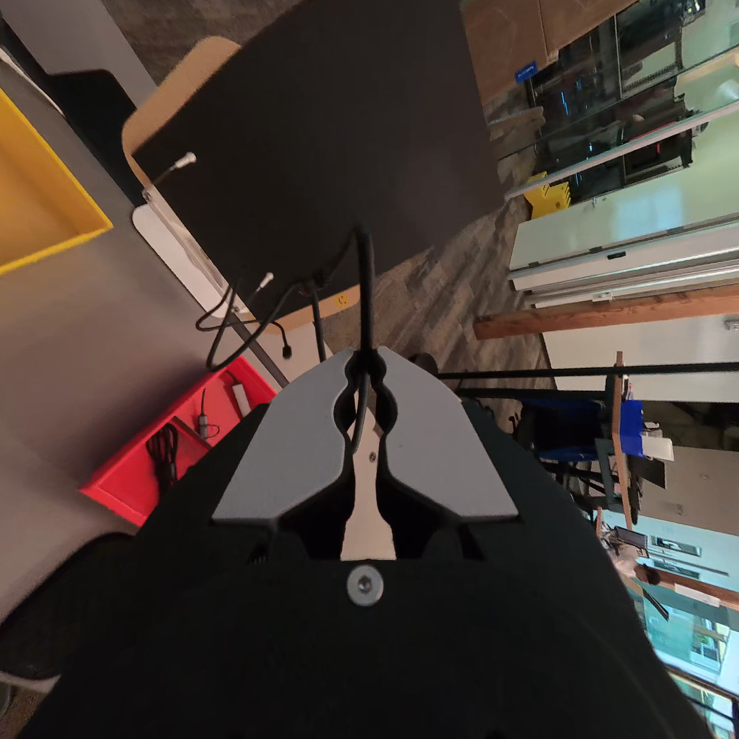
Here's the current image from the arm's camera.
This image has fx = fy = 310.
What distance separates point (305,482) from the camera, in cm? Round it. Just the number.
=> 7
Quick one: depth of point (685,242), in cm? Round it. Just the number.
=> 297
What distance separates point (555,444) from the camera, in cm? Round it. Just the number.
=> 283
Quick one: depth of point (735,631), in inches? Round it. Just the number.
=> 164
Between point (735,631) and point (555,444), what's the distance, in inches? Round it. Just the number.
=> 177
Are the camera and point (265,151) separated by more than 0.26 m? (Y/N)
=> Y.
